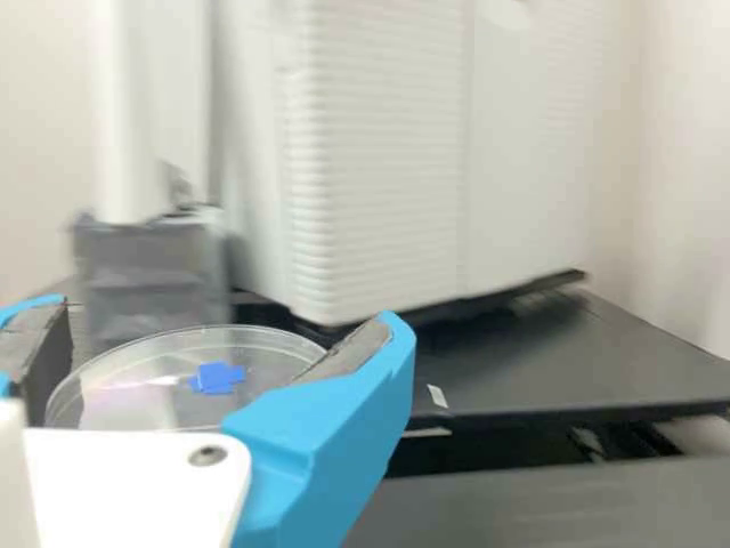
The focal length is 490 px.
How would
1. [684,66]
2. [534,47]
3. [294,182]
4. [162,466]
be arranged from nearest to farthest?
[162,466] → [294,182] → [534,47] → [684,66]

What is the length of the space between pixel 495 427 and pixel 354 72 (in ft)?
0.752

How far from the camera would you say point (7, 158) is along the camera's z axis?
0.764m

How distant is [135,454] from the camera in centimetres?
6.6

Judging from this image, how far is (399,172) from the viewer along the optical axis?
336 millimetres

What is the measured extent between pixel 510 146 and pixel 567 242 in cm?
12.2

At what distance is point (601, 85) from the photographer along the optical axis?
0.442 meters

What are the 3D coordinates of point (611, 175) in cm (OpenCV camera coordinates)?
(23.3, -9.5, 48.3)

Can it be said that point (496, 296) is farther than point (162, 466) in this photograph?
Yes

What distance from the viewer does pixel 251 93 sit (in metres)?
0.350

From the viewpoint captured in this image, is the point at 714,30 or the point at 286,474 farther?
the point at 714,30

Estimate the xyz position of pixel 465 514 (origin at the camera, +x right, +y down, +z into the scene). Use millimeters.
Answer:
(40, 100, 207)

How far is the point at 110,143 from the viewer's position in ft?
1.003

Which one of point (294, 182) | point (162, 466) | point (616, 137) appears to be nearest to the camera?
point (162, 466)

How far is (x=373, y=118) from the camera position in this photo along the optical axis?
1.040ft

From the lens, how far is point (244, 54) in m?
0.348

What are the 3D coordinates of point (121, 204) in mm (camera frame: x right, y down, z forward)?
(-152, -42, 306)

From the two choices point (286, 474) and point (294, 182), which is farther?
point (294, 182)

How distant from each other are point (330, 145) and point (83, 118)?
623 millimetres

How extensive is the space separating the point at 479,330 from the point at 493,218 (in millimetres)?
95

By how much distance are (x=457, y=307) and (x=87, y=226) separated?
0.884 feet

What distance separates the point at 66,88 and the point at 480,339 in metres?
0.716

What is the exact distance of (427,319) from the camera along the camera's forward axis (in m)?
0.384
